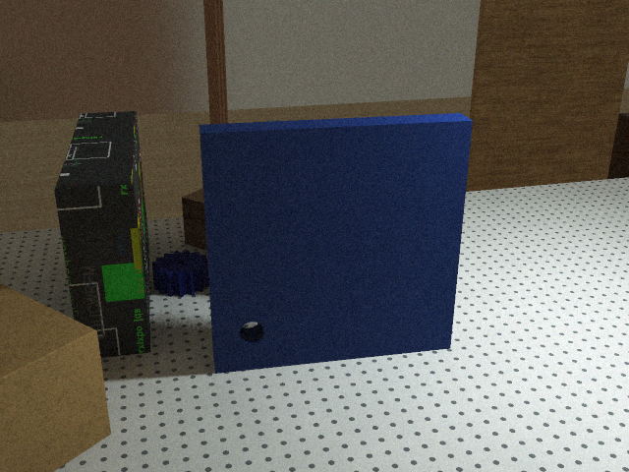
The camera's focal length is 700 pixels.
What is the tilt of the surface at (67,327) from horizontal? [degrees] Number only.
0
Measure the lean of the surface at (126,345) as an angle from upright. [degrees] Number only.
0
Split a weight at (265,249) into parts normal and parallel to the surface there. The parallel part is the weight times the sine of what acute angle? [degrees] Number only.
90
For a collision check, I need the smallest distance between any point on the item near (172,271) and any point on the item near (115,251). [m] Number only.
0.004
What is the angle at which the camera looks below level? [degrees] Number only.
24
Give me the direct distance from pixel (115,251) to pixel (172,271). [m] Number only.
0.123
